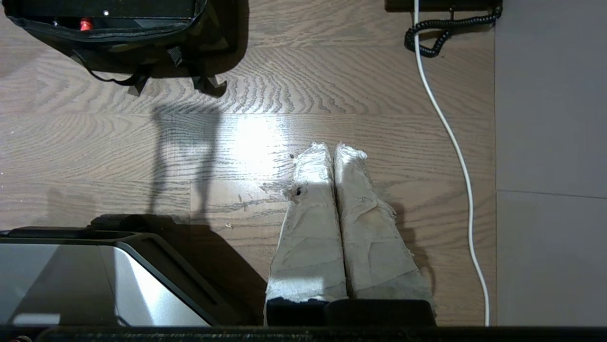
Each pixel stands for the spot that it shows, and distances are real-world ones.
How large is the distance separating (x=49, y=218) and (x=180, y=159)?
0.949 ft

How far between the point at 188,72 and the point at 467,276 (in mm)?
678

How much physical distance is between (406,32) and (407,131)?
186mm

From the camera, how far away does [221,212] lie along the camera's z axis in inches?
23.79

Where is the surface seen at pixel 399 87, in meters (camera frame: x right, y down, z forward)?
(0.185, -0.168, 0.598)

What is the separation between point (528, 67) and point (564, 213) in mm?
244

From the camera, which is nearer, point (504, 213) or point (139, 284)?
point (139, 284)

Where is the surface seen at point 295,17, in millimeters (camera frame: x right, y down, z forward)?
(-19, -307, 603)

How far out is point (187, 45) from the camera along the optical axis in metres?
0.501

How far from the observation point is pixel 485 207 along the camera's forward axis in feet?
1.944

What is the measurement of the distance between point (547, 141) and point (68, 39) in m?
0.734

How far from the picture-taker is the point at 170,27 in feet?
1.457

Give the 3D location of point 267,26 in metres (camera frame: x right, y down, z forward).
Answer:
(-0.074, -0.290, 0.604)

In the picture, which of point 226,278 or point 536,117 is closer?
point 536,117

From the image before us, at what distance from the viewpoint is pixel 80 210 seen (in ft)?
1.991

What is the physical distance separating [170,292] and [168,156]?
322 millimetres

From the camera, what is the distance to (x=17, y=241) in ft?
1.176

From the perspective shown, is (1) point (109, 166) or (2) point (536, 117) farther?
(1) point (109, 166)

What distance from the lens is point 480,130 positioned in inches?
23.31

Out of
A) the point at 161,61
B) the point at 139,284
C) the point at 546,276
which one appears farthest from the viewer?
the point at 161,61

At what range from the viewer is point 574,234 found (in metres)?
0.417

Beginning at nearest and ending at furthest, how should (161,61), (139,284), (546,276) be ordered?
(139,284)
(546,276)
(161,61)

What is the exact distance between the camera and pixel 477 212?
59.3 centimetres
